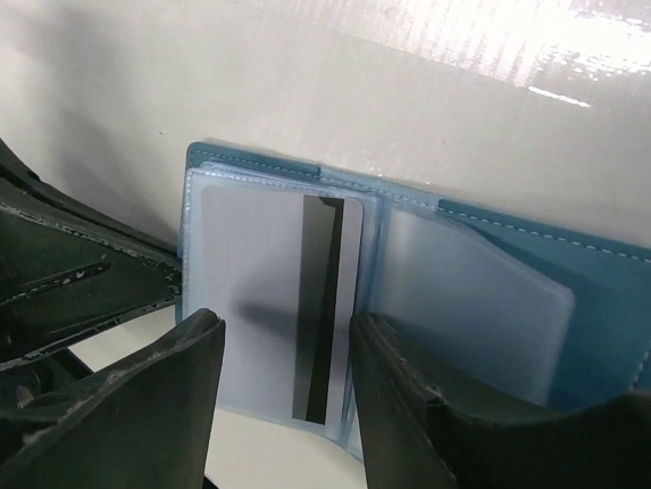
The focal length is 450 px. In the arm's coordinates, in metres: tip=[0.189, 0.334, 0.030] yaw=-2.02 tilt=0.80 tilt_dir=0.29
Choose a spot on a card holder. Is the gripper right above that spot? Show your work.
Card holder: pixel (601, 300)
Where the gripper would land: (300, 316)
Error right in the picture: about 0.085 m
Error up in the picture: about 0.022 m
Picture right, in the arm's axes = (cos(yaw), sin(yaw)) = (cos(-2.02), sin(-2.02)) = (-0.434, -0.901)
Picture up, in the arm's axes = (-sin(yaw), cos(yaw)) = (0.901, -0.434)
Move = error right * picture right + error up * picture up = 0.085 * (-0.434, -0.901) + 0.022 * (0.901, -0.434) = (-0.017, -0.086) m
Goal = tip + move = (0.189, 0.334) + (-0.017, -0.086) = (0.172, 0.248) m
Distance to move = sqrt((-0.017)^2 + (-0.086)^2) = 0.088 m
Lined up (within 0.02 m)? 0.088 >= 0.02, so no
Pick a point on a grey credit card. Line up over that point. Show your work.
Grey credit card: pixel (261, 291)
Where the gripper would land: (300, 316)
Error right in the picture: about -0.016 m
Error up in the picture: about 0.007 m
Picture right, in the arm's axes = (cos(yaw), sin(yaw)) = (cos(-2.02), sin(-2.02)) = (-0.434, -0.901)
Picture up, in the arm's axes = (-sin(yaw), cos(yaw)) = (0.901, -0.434)
Move = error right * picture right + error up * picture up = -0.016 * (-0.434, -0.901) + 0.007 * (0.901, -0.434) = (0.013, 0.011) m
Goal = tip + move = (0.189, 0.334) + (0.013, 0.011) = (0.202, 0.345) m
Distance to move = sqrt(0.013^2 + 0.011^2) = 0.017 m
Lined up already (within 0.02 m)? 0.017 < 0.02, so yes
